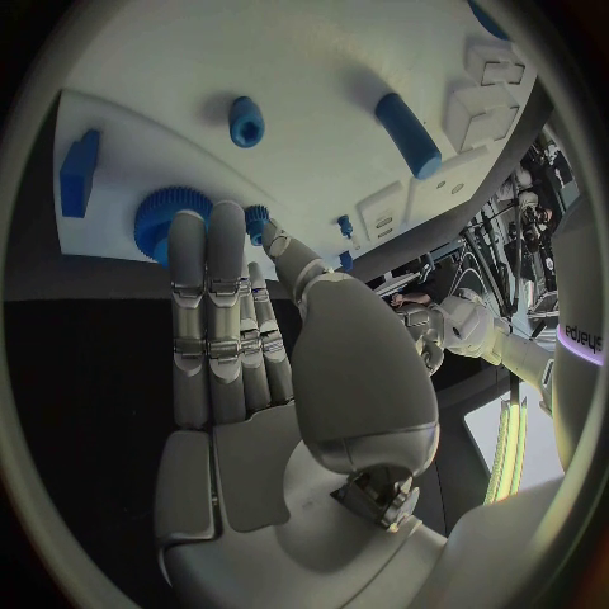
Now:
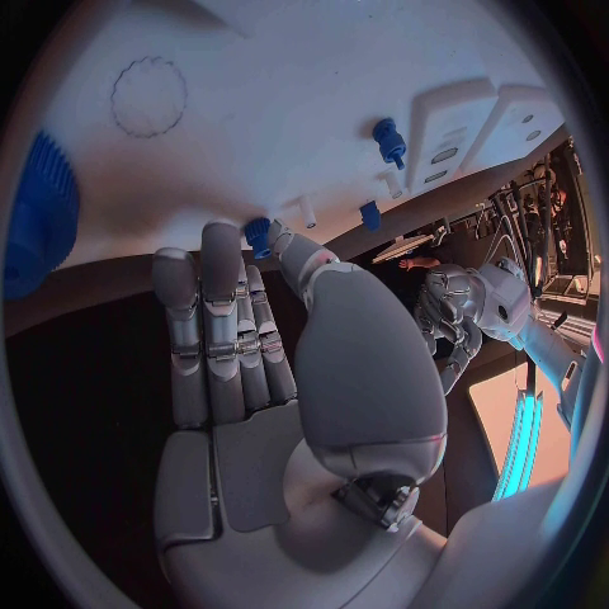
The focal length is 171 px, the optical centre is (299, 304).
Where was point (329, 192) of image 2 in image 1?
[317, 248]
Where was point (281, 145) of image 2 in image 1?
[294, 230]
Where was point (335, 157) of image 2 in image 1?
[319, 233]
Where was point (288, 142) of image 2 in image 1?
[298, 229]
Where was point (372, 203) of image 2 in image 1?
[347, 252]
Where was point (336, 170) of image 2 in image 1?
[320, 238]
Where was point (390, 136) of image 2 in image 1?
[345, 224]
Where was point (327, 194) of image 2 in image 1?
[316, 249]
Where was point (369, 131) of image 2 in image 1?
[335, 220]
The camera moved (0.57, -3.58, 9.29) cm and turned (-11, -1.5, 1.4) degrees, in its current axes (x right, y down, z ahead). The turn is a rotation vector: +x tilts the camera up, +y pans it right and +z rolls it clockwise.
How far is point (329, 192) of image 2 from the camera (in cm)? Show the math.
Match in image 1: (317, 248)
Lens distortion: too large to triangulate
Estimated depth ≈ 11.6 cm
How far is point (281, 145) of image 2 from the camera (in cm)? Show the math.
Match in image 1: (294, 230)
Lens distortion: too large to triangulate
Estimated depth ≈ 6.3 cm
